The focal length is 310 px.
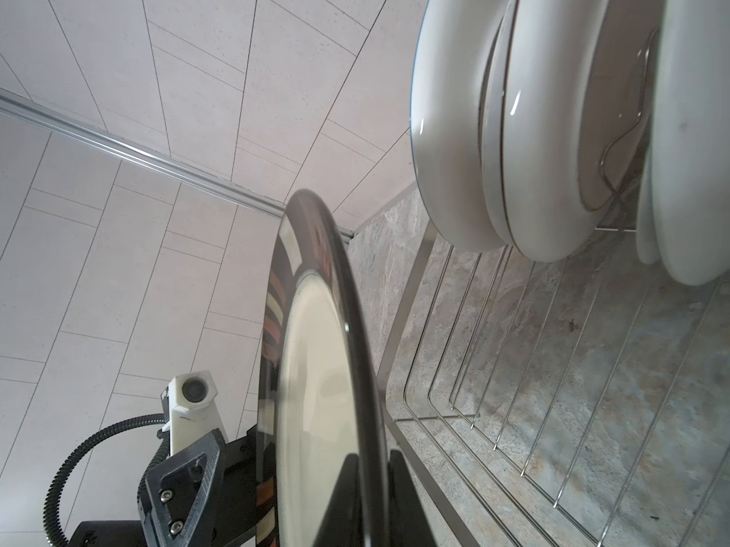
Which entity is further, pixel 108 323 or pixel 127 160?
pixel 127 160

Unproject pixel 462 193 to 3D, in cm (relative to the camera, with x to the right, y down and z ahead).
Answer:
(6.5, -4.8, 20.8)

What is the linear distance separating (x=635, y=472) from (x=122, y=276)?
86.5 cm

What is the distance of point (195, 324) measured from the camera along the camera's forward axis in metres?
0.714

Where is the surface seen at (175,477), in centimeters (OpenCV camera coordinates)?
(-13.1, 13.2, 20.4)

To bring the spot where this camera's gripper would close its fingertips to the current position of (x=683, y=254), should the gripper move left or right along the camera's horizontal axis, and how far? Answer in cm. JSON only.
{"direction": "right", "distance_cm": 11.4}

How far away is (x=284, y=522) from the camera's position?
0.184 metres

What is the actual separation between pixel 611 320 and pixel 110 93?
2.652ft

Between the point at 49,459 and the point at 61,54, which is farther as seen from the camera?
the point at 49,459

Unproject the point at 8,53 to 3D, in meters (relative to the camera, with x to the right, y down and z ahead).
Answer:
(-0.585, -0.341, 0.534)

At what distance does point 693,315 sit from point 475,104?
0.621 feet

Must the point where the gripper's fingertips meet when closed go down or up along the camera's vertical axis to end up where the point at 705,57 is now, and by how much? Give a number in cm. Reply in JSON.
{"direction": "up", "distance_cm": 10.6}

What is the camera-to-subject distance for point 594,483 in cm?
21.4

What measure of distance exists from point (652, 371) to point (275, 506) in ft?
0.884

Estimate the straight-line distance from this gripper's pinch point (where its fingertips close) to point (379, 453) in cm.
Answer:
2.4

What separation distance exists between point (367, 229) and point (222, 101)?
376 millimetres

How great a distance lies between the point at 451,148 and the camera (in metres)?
0.194

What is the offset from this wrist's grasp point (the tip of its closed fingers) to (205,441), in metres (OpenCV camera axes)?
(-0.104, 0.047, 0.106)

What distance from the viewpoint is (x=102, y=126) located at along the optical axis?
67.0 cm

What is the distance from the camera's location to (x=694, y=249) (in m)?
0.108

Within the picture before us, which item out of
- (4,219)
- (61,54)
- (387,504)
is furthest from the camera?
(4,219)

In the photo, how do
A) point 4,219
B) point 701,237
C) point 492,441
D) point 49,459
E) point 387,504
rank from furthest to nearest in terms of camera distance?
point 4,219 → point 49,459 → point 492,441 → point 701,237 → point 387,504

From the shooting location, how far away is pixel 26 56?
0.532 metres

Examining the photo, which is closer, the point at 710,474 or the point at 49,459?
the point at 710,474

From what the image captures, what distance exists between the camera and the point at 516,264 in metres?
0.331

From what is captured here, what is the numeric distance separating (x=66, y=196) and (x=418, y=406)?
811 millimetres

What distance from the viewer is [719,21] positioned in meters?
0.076
